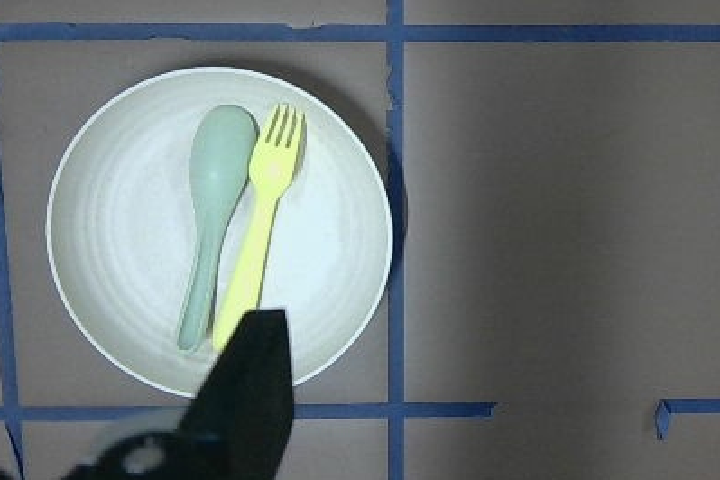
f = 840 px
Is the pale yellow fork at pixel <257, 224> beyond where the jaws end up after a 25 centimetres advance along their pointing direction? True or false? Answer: True.
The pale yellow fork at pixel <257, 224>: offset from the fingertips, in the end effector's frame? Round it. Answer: 15 centimetres left, 9 centimetres down, 32 centimetres forward.
